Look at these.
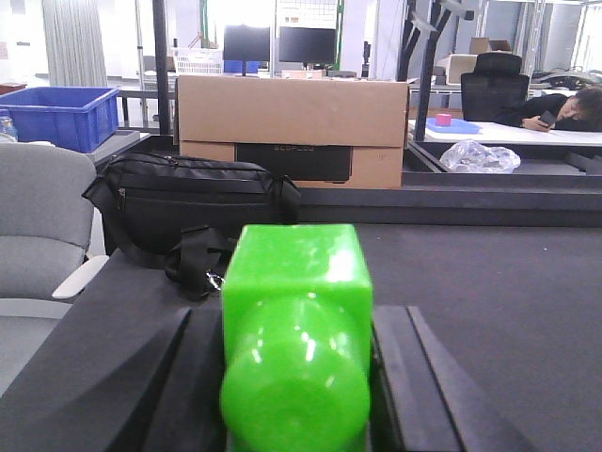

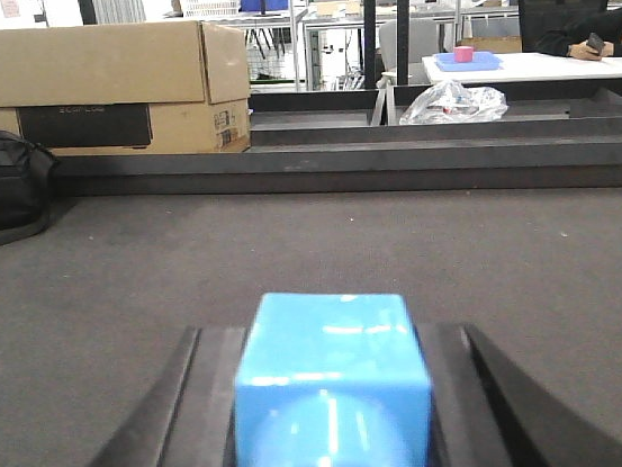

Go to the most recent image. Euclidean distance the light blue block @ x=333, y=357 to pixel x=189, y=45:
35.3 in
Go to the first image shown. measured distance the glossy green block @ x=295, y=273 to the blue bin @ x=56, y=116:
59.4 in
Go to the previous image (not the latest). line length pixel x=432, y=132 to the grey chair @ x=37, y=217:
64.3 in
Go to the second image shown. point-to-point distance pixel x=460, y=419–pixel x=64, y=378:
21.9 in
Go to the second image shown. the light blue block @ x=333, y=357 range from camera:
3.5 in
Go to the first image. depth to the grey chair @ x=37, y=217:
45.8 in
